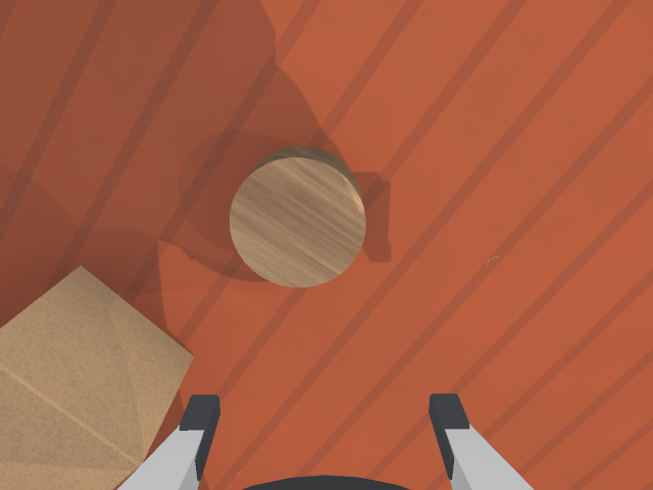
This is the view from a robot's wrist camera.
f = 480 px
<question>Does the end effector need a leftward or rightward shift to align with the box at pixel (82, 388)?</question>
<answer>Left.</answer>
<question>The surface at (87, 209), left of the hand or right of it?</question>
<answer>Left.</answer>
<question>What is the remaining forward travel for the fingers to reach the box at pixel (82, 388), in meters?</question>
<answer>0.013m.</answer>
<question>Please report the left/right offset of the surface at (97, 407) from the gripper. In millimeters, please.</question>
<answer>Left 72mm.</answer>
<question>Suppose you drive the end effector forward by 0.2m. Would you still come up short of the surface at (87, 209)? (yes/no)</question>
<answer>No.</answer>
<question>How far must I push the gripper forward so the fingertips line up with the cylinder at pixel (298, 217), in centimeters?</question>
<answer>3.9cm.</answer>
